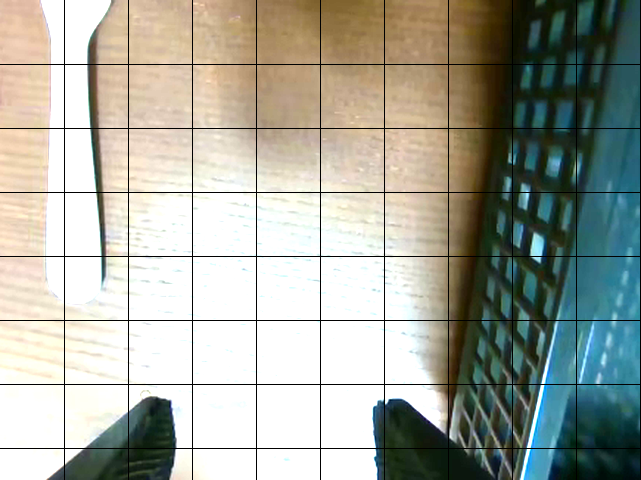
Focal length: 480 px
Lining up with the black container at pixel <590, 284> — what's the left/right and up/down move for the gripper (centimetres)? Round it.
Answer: Right: 8 cm, then up: 2 cm
